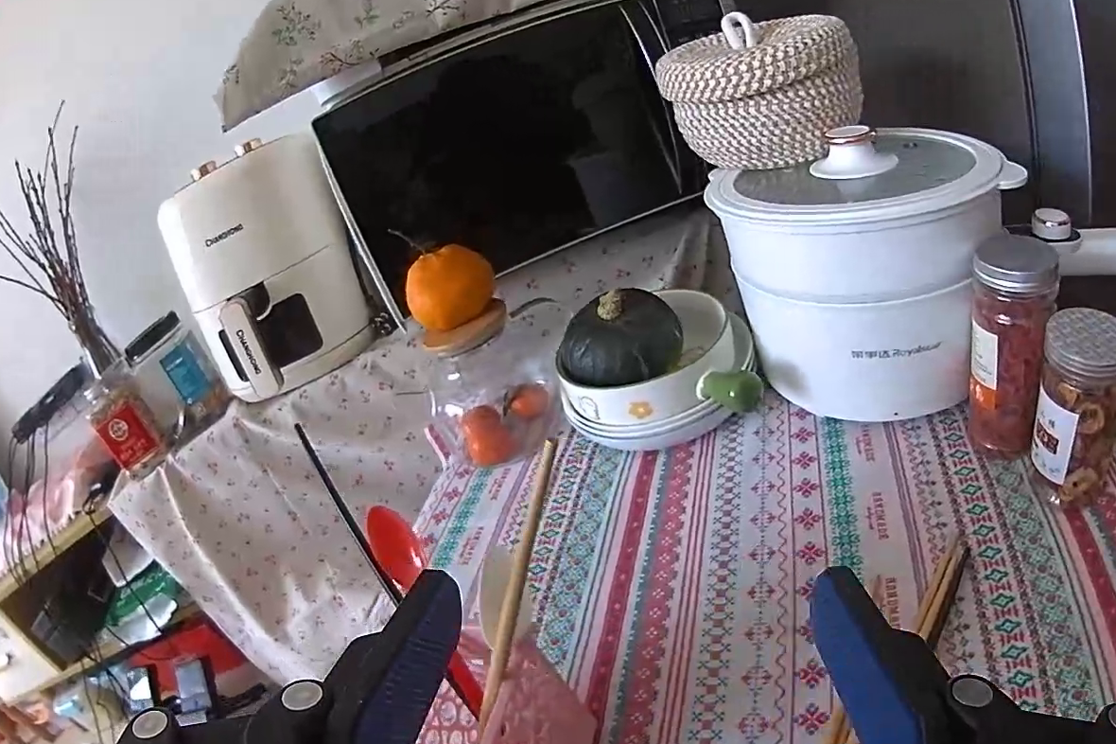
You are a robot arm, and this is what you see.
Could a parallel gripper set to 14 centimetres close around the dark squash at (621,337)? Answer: yes
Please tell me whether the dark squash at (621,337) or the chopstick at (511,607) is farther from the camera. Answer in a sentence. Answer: Between the dark squash at (621,337) and the chopstick at (511,607), the greater distance from the camera belongs to the dark squash.
